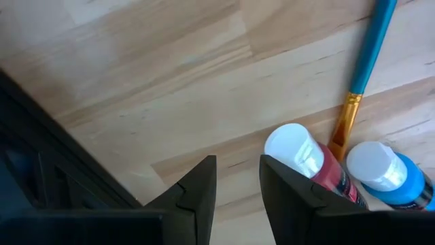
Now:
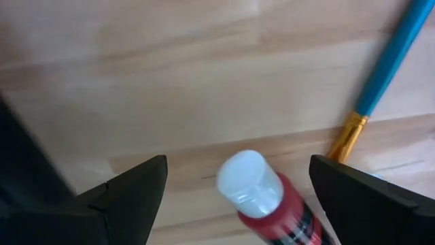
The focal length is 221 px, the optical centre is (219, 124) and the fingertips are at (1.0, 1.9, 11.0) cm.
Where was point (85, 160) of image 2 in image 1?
[133, 168]
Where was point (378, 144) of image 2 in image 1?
[380, 113]
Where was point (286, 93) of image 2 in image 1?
[286, 87]
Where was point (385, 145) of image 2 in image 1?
[387, 113]
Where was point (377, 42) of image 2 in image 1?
[358, 30]
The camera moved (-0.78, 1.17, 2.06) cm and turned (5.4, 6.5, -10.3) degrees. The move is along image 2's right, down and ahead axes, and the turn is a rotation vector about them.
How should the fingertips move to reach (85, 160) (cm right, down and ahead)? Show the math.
Match in image 1: (133, 168)
Lens distortion: small
Without the rotation = (133, 168) rotated by (-5.4, -6.5, 10.3) degrees = (91, 173)
Shift in y = 173 - 160 = 13 px
Pixels from centre = 173 - 124 = 49 px
Depth = (focal length * move down - pixels from centre * move ahead) / shift = (221 * 1.17 - 49 * 2.06) / 13 = (258.57 - 100.94) / 13 = 157.63 / 13 = 12.1 cm
Right of the camera = (x - centre x) * depth / focal length = (85 - 219) * 12.1 / 221 = -7.3 cm
Down from the camera = (y - centre y) * depth / focal length = (160 - 124) * 12.1 / 221 = 2.0 cm
From the fingertips = (right, down, depth) - fingertips = (-7.3, 2.0, 12.1) - (1.0, 1.9, 11.0) = (-8.3, 0.1, 1.1) cm
Would closing now pinch that exact spot? no
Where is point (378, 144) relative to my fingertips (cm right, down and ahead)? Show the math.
Match in image 1: (380, 113)
Lens distortion: small
Without the rotation = (380, 113) rotated by (-5.4, -6.5, 10.3) degrees = (343, 159)
Shift in x = 343 - 378 = -35 px
Pixels from centre = 343 - 219 = 124 px
Depth = (focal length * move right - pixels from centre * move ahead) / shift = (221 * (-0.78) - 124 * 2.06) / (-35) = (-172.38 - 255.44) / (-35) = -427.82 / (-35) = 12.2 cm
Right of the camera = (x - centre x) * depth / focal length = (378 - 219) * 12.2 / 221 = 8.8 cm
Down from the camera = (y - centre y) * depth / focal length = (144 - 124) * 12.2 / 221 = 1.1 cm
From the fingertips = (right, down, depth) - fingertips = (8.8, 1.1, 12.2) - (1.0, 1.9, 11.0) = (7.8, -0.8, 1.2) cm
Would closing now pinch that exact spot? no
